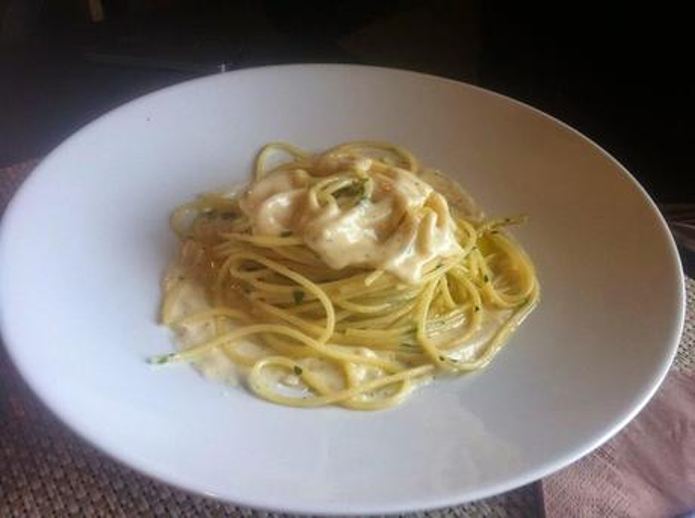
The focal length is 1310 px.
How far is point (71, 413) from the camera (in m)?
0.446
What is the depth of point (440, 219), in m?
0.532
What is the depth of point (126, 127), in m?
0.575
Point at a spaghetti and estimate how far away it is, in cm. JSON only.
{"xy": [345, 278], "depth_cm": 53.9}
